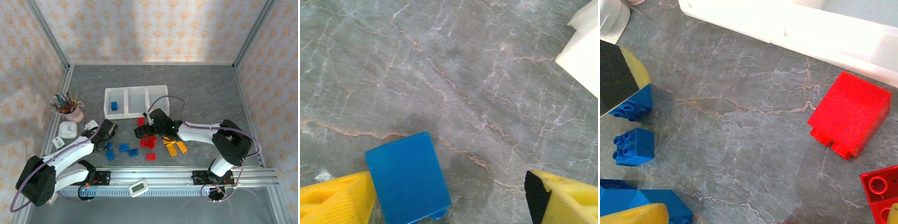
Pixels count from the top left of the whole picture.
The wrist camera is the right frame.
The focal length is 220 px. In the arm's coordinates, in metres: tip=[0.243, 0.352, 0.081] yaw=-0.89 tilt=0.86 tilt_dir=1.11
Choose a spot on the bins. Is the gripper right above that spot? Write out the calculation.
Bins: at (820, 27)
Spot straight below the gripper: (818, 209)
Offset right in the image ≈ 0.019 m
Offset up in the image ≈ 0.107 m
Image right, in the arm's axes = (cos(yaw), sin(yaw)) = (cos(-0.89), sin(-0.89)) = (0.629, -0.777)
Image up, in the arm's axes = (-sin(yaw), cos(yaw)) = (0.777, 0.629)
Move = offset right * image right + offset up * image up = 0.019 * (0.629, -0.777) + 0.107 * (0.777, 0.629) = (0.095, 0.053) m
Target = tip + move = (0.243, 0.352) + (0.095, 0.053) = (0.338, 0.405) m
Distance to move = sqrt(0.095^2 + 0.053^2) = 0.109 m
Lined up (within 0.02 m)? 0.109 >= 0.02, so no
